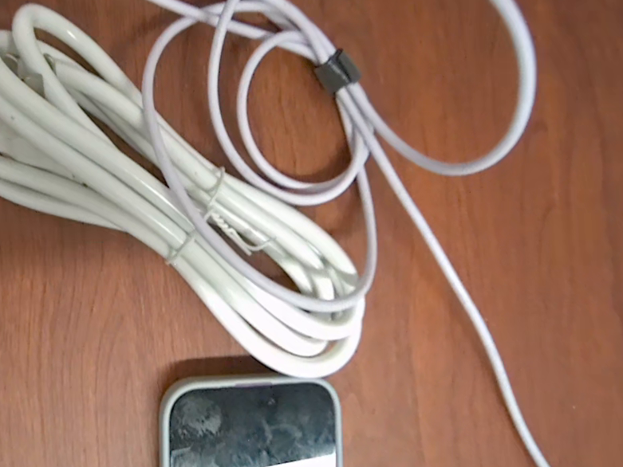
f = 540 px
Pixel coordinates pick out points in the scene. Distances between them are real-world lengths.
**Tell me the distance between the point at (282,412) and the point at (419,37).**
16.9 cm

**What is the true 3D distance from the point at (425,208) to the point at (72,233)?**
15.8 cm

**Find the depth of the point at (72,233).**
20.0 cm

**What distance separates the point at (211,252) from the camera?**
19.8 cm

